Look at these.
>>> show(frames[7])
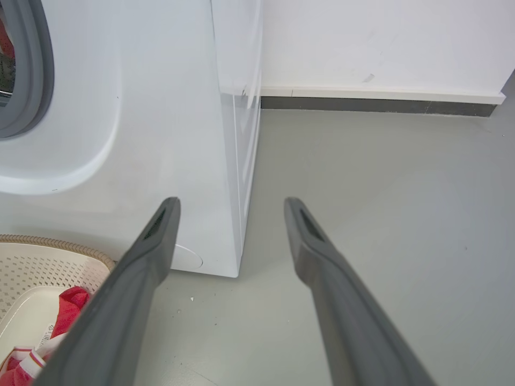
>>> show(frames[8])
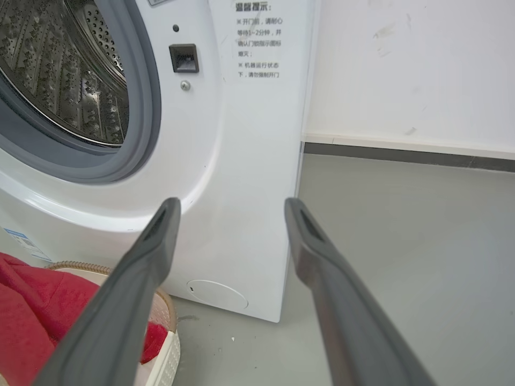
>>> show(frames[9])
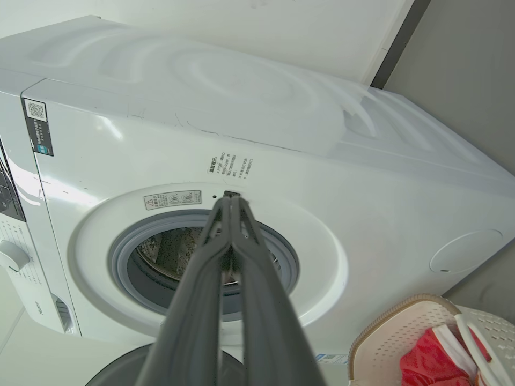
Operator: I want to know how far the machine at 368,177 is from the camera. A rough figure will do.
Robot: 35 centimeters.
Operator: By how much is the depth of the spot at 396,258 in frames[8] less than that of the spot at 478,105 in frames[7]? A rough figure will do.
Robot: 17 centimeters.
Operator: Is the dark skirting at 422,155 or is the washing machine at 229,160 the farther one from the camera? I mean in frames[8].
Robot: The dark skirting.
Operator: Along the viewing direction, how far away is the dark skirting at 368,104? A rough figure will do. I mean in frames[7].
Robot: 83 centimeters.
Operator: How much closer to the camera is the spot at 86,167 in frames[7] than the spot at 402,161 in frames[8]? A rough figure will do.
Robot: 59 centimeters.
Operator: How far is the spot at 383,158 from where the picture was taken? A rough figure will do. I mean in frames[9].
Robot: 38 centimeters.
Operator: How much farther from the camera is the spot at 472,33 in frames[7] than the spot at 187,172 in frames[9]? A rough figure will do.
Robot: 36 centimeters.
